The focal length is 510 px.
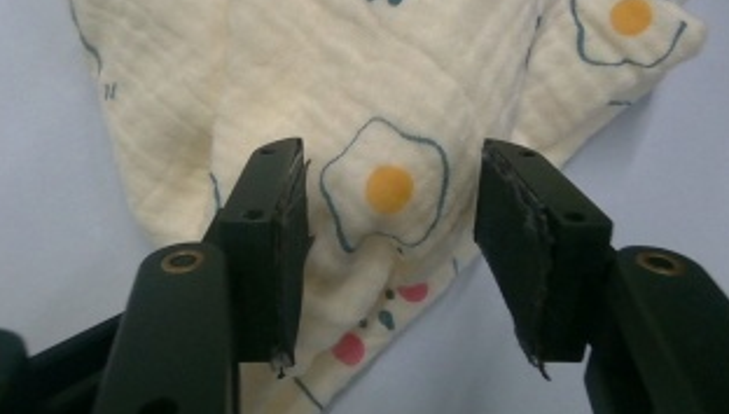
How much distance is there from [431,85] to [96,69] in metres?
0.087

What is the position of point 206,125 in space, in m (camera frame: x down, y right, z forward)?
(-0.019, -0.037, 0.118)

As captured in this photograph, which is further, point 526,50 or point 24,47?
point 24,47

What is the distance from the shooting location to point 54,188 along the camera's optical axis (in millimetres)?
140

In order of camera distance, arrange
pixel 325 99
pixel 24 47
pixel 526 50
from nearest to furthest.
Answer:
pixel 325 99 → pixel 526 50 → pixel 24 47

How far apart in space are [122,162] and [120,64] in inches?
0.94

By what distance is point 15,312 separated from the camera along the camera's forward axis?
0.426 feet

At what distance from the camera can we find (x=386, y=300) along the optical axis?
128 millimetres

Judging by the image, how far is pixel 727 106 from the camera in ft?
0.553

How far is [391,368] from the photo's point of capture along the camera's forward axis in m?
0.136

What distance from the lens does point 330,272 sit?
106mm

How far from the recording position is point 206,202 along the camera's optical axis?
0.121m

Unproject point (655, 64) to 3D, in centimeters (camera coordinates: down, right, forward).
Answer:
(-3.8, 7.7, 13.4)

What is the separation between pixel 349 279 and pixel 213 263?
3.9 cm

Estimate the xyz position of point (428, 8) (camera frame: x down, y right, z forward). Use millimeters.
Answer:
(-42, 14, 106)

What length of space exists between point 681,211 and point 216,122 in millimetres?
140

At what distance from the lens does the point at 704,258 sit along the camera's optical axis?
154 millimetres

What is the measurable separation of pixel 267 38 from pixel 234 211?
0.052m

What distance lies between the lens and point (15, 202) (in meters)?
0.137

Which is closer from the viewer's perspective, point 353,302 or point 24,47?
point 353,302

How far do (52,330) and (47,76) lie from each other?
0.075m

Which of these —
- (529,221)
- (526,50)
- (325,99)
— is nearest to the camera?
(529,221)

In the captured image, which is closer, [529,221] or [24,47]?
[529,221]
